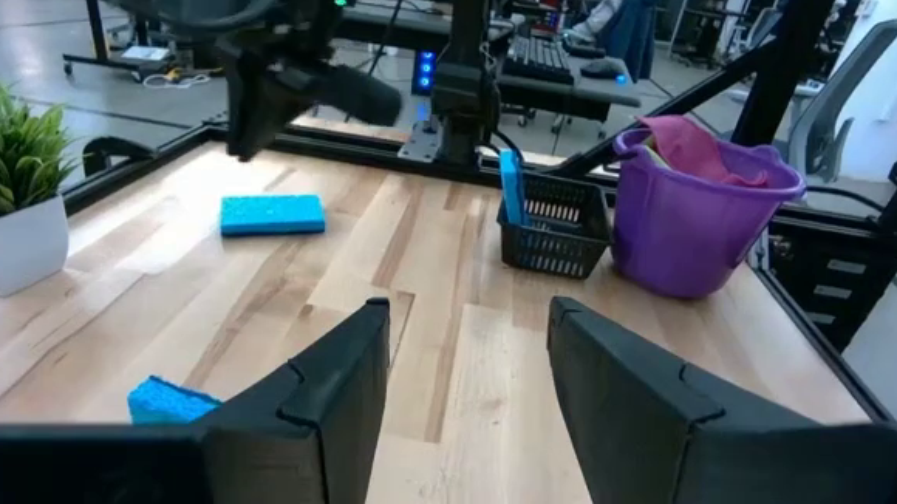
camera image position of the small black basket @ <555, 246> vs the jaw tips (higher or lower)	Higher.
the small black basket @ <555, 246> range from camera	49cm.
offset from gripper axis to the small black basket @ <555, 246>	Right by 11cm / down by 13cm.
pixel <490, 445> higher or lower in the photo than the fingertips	Lower.
